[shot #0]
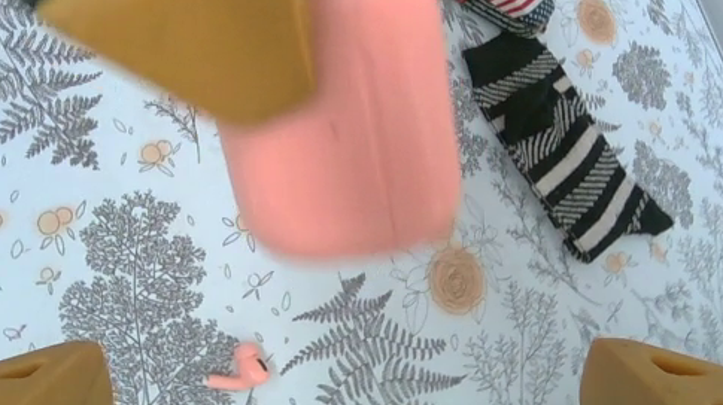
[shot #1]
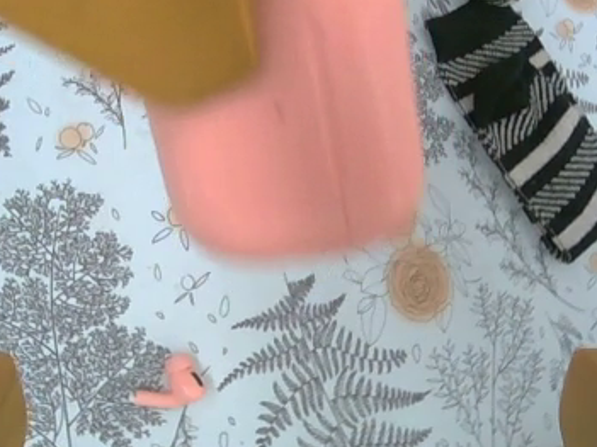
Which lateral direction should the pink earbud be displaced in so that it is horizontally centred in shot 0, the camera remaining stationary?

right

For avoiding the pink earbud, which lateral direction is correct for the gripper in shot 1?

right

